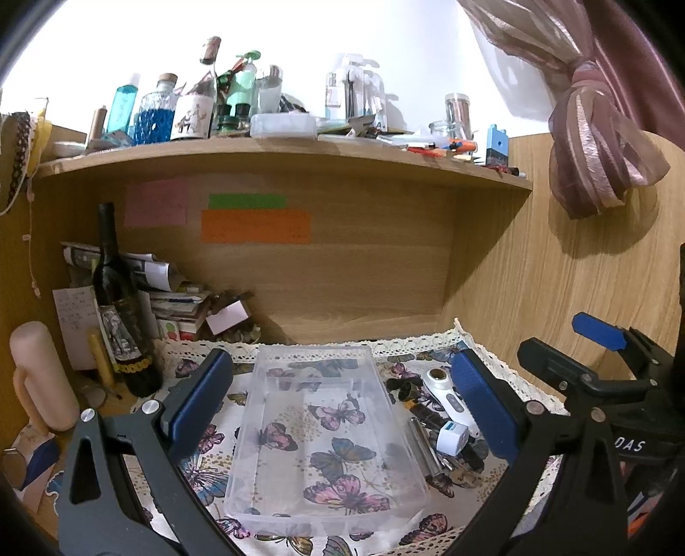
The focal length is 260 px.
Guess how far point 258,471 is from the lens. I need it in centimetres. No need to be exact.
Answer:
22 centimetres
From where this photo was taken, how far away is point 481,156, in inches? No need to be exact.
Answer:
15 inches
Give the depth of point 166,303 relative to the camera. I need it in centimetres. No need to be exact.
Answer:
34 centimetres
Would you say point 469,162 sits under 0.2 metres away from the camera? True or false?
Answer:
false
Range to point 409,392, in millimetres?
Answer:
375 millimetres
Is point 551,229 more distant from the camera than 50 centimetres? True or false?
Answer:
false
